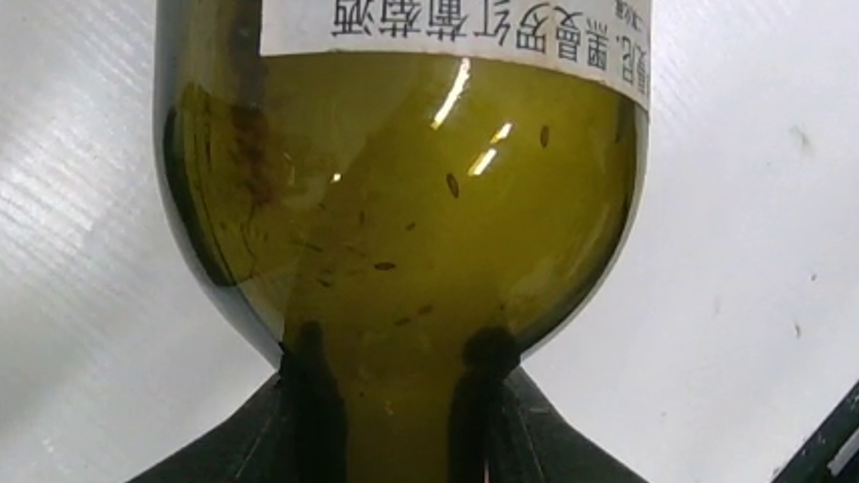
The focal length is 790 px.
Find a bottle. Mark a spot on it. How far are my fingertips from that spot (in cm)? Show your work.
Where the fingertips would meet: pixel (408, 379), depth ≈ 14.9 cm
Bottle: pixel (403, 19), depth ≈ 9.1 cm
Ahead = object depth - fingertip depth = 9.1 - 14.9 = -5.8 cm
Right of the fingertips ≈ 0.2 cm
Down from the fingertips ≈ -4.9 cm
Distance = √(ahead² + right² + down²) = √((-5.8)² + 0.2² + (-4.9)²) = 7.6 cm
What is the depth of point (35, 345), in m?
0.21
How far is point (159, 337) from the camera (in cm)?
21.9
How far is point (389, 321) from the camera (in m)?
0.10
